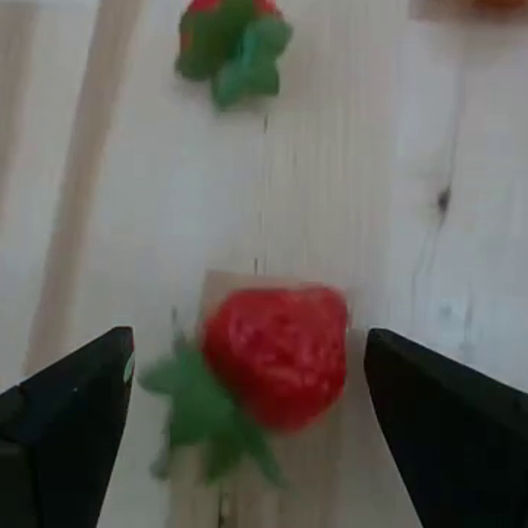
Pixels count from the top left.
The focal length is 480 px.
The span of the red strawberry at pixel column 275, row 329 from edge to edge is 3 centimeters.
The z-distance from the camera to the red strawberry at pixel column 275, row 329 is 9 centimeters.
